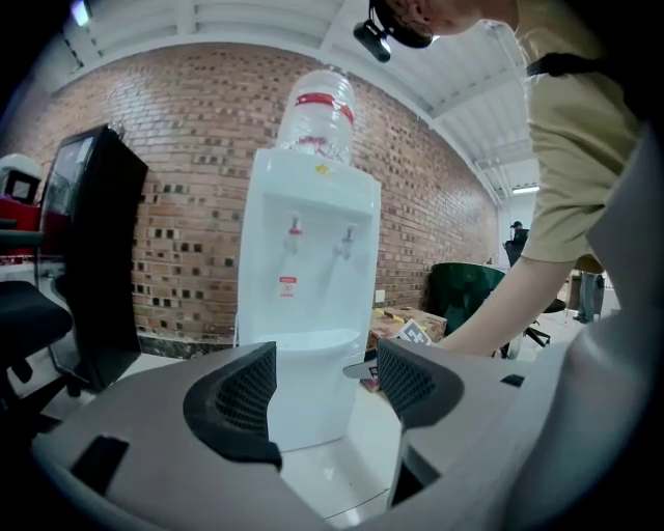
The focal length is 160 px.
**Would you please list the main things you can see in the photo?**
I can see a water dispenser with a bottle, a brick wall, a black cabinet, part of a black chair, a cardboard box, a green object, a person in a yellowish shirt, and the gripper's jaws.

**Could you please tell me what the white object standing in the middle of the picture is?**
It is a water dispenser with a large bottle on top.

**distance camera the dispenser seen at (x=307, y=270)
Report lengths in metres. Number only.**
0.318

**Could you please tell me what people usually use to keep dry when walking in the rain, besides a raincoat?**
An umbrella.

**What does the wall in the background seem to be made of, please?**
The wall seems to be made of bricks.

